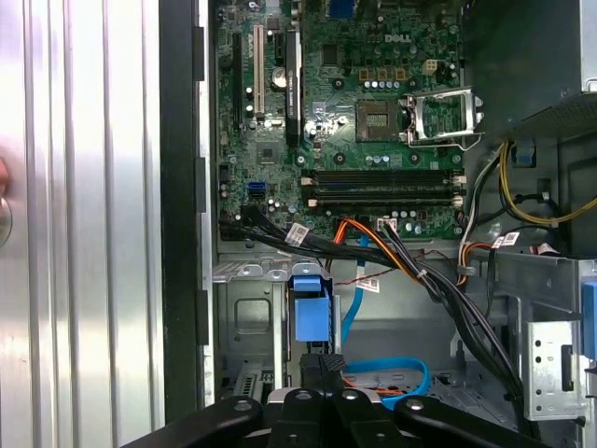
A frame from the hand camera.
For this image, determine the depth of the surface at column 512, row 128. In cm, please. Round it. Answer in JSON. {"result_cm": 31}
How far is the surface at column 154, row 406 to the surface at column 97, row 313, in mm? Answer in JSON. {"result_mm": 114}
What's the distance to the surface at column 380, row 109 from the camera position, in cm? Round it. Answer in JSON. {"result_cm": 37}
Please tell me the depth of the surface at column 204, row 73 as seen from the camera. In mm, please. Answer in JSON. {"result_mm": 213}
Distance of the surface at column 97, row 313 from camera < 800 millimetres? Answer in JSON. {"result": true}
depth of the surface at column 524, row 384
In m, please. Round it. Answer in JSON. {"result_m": 0.23}
